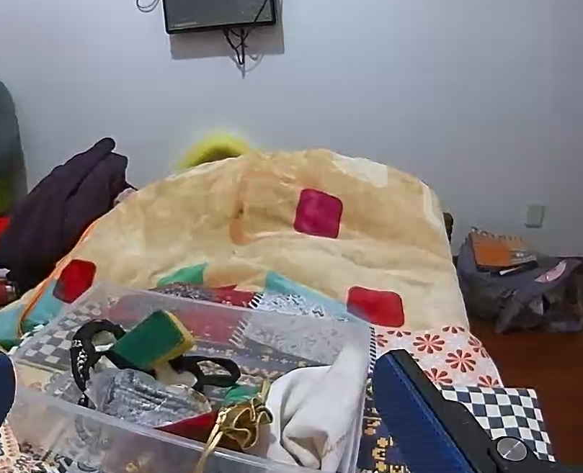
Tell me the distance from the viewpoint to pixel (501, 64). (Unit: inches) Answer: About 57 in.
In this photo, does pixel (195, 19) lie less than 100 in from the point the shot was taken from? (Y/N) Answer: Y.
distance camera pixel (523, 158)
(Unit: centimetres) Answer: About 159 cm.
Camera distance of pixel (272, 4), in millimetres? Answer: About 1370 mm.
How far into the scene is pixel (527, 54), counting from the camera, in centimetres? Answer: About 142 cm.
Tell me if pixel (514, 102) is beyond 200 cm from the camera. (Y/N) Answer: N.
